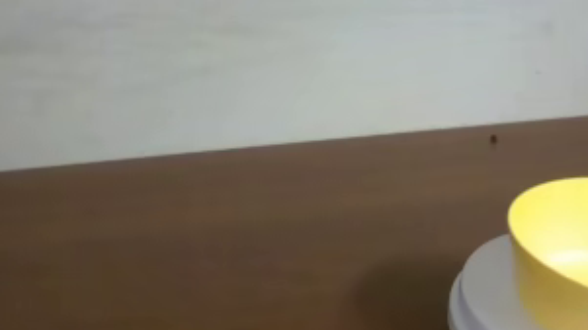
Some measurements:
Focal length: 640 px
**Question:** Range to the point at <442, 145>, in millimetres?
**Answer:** approx. 640 mm

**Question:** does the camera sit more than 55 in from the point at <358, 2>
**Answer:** no

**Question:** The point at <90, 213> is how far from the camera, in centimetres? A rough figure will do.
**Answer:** approx. 51 cm

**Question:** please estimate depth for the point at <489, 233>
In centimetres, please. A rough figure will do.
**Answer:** approx. 49 cm

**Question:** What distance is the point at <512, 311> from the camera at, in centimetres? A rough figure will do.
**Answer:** approx. 34 cm

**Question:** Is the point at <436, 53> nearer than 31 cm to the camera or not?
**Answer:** no

